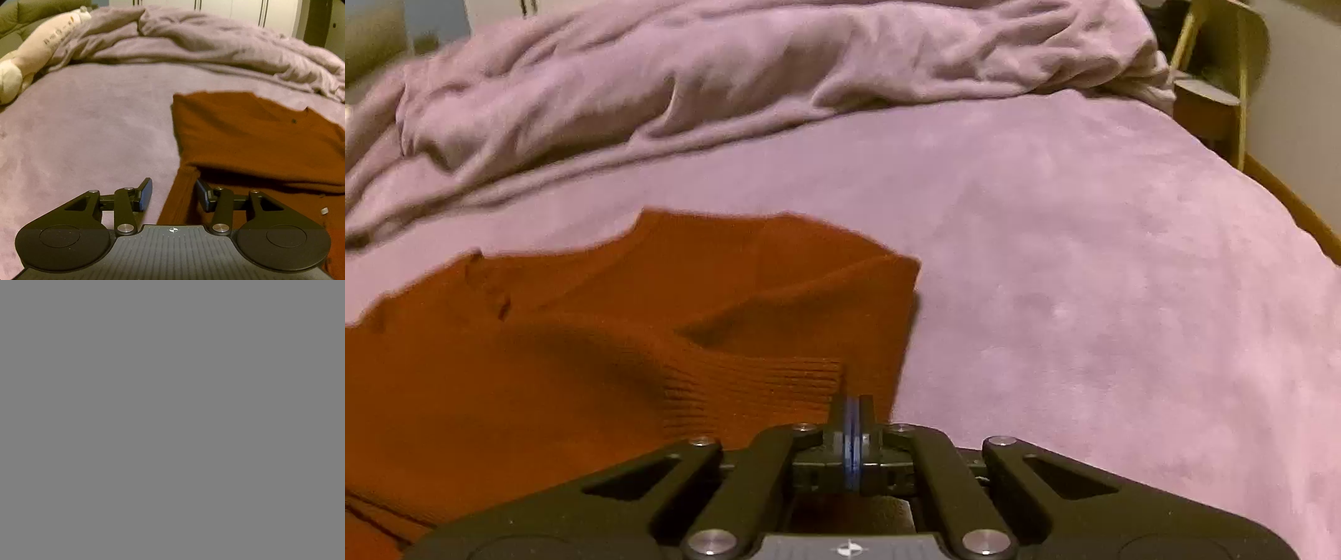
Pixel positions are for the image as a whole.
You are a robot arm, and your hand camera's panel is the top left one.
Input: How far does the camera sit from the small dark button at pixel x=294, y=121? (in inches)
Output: 10.1 in.
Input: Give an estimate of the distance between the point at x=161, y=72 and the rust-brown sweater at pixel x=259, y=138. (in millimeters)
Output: 304 mm.
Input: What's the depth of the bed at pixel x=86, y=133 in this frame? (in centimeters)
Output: 23.4 cm.
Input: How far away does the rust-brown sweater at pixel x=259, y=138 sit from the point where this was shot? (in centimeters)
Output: 19.5 cm.
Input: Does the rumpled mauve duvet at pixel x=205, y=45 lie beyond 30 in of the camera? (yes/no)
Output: No.
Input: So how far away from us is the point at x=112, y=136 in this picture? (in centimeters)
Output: 23.2 cm.
